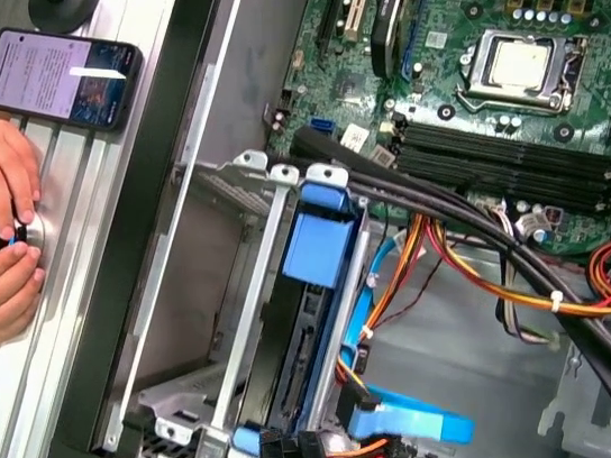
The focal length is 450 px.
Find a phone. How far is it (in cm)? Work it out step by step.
Position in the image: (67, 79)
Edges: (53, 119), (70, 36)
Size in pixels = √((70 - 53)² + (119 - 36)²) = 85 px
Real size ≈ 7.8 cm
Distance = focal length · real size / size in pixels = 450 · 7.8 / 85 = 41.3 cm
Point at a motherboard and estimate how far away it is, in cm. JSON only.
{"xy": [482, 92], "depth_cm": 29.9}
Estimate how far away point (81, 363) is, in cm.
18.7
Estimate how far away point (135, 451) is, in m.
0.184
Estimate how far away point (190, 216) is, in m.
0.254
